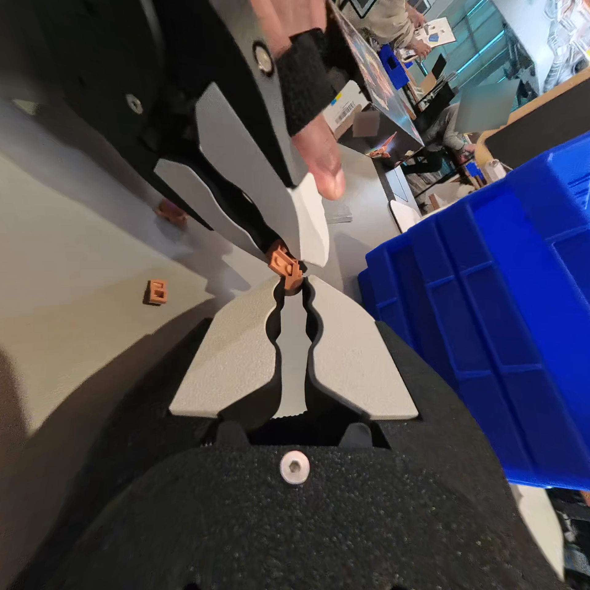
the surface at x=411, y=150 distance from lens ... 55.4 cm
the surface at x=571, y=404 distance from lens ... 14.6 cm
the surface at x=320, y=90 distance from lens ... 9.1 cm
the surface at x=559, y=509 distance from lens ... 45.9 cm
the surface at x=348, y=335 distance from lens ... 8.9 cm
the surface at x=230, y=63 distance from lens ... 6.9 cm
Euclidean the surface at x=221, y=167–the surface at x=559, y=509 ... 77.6 cm
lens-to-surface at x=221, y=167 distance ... 10.1 cm
